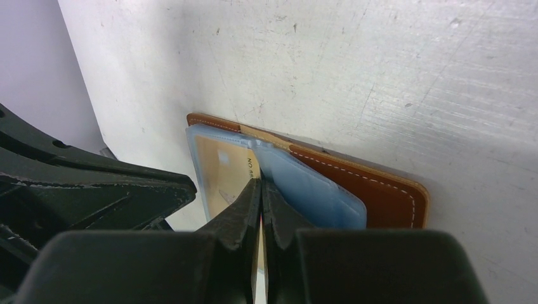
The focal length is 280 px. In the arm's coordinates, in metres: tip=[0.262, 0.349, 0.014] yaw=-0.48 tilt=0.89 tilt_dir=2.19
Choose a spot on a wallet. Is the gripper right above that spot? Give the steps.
Wallet: at (394, 197)
Going straight down, the gripper lands at: (270, 180)
Gap right in the image ≈ 0.066 m
Gap up in the image ≈ 0.029 m (as if seen from straight overhead; perspective puts the point's pixel below the landing spot)
Image right, in the arm's axes = (cos(yaw), sin(yaw)) = (cos(-0.48), sin(-0.48)) = (0.887, -0.462)
Image up, in the arm's axes = (-sin(yaw), cos(yaw)) = (0.462, 0.887)
Move = gap right × image right + gap up × image up = 0.066 × (0.887, -0.462) + 0.029 × (0.462, 0.887) = (0.072, -0.005) m
Target = tip + move = (0.262, 0.349) + (0.072, -0.005) = (0.334, 0.344) m
Length of the move = √(0.072² + (-0.005)²) = 0.072 m
Lined up (within 0.02 m)? 0.072 ≥ 0.02, so no
